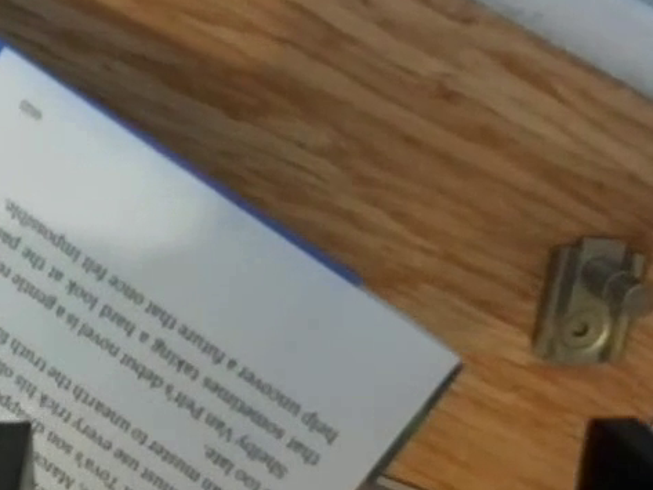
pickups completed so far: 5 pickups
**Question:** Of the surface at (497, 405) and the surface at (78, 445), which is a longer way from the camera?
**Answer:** Farther: the surface at (497, 405)

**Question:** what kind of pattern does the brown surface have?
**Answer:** it has a streaky wood grain with lighter and darker brown lines.

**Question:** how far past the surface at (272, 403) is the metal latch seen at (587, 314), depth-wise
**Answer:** Something like 4.5in.

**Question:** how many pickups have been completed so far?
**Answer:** 5 pickups have been completed so far.

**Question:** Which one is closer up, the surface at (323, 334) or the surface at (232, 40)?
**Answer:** the surface at (323, 334)

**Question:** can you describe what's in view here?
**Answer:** a book or booklet with printed text lies on a wooden surface at the left, with the text upside down from this view. a small brassy metal fitting sits on the right, and something pale pokes in at the top right corner. dark gripper tips show at the bottom corners.

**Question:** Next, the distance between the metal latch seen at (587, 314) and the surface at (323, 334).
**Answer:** It's about 5.3in.

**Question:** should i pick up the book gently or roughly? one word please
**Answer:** gently

